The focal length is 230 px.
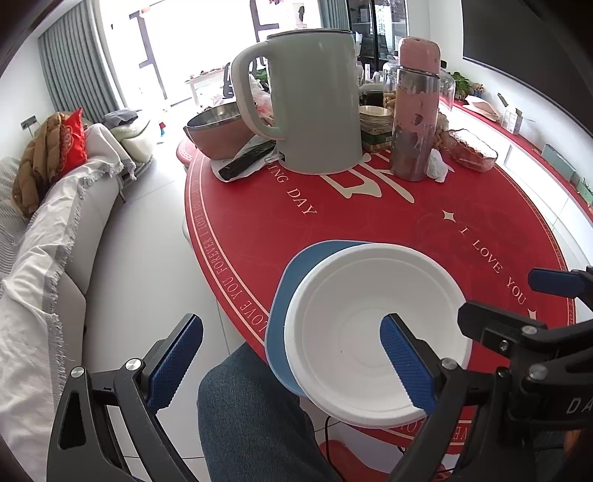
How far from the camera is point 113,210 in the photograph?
1241 millimetres

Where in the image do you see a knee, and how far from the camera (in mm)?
(252,419), 165 mm

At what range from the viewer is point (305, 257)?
0.204 metres

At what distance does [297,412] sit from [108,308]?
0.989 meters

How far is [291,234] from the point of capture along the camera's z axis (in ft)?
0.916

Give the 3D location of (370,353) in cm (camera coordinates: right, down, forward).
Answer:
(6.0, 7.5, 15.1)

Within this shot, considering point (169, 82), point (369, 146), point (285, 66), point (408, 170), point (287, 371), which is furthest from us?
point (169, 82)

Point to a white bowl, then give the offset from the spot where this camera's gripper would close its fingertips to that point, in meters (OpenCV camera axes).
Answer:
[374, 334], offset (0.065, 0.028, 0.030)

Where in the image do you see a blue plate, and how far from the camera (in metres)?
(296, 274), 0.194 metres

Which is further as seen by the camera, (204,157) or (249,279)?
(204,157)

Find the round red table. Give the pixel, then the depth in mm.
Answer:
[370,223], 275 mm

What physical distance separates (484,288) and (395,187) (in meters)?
0.200

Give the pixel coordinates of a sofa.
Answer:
(44, 223)

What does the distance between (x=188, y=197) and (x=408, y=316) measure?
14.73 inches

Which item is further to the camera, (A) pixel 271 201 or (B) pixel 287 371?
(A) pixel 271 201

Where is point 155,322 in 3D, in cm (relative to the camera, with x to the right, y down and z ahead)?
(-50.7, 25.7, 71.3)

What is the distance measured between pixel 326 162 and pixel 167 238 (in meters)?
0.913

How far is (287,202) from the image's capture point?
0.318 metres

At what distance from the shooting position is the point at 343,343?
0.158 m

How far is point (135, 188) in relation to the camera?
1.364 meters

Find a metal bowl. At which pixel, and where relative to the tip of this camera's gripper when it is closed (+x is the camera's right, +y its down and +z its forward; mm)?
(218, 130), offset (-130, -256, 223)

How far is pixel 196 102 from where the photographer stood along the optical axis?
229.9cm

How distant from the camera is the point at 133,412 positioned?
1.61 inches
